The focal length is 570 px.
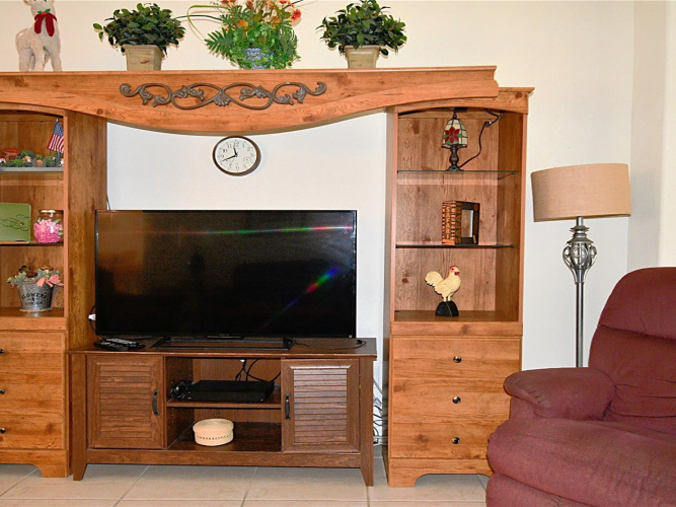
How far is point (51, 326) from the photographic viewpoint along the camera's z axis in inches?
107

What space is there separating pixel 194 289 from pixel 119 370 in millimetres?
509

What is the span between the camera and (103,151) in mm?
3134

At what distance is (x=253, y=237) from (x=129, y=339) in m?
0.86

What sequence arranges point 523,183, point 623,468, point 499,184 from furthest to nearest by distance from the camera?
point 499,184 > point 523,183 > point 623,468

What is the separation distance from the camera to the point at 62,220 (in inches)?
118

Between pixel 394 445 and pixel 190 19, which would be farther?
pixel 190 19

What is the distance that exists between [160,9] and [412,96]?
1.37 meters

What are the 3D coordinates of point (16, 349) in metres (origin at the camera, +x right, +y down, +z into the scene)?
(-1.51, 0.45, 2.72)

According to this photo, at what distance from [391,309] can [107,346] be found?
4.48ft

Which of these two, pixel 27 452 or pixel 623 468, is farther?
pixel 27 452

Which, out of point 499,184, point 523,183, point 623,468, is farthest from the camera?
point 499,184

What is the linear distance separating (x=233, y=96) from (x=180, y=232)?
0.72 metres

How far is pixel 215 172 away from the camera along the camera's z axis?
318 cm

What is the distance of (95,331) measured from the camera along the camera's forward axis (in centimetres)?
291

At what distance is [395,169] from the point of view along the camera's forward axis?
2.59 m

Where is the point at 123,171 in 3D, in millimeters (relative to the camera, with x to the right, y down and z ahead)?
(-1188, -452, 3185)

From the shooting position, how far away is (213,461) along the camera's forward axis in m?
2.66

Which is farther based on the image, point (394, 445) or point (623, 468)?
point (394, 445)

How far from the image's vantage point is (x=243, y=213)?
2.84 m

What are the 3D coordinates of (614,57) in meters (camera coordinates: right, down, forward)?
(1.51, -1.07, 3.10)

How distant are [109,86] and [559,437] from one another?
2.38 metres

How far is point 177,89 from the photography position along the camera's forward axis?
8.65 feet
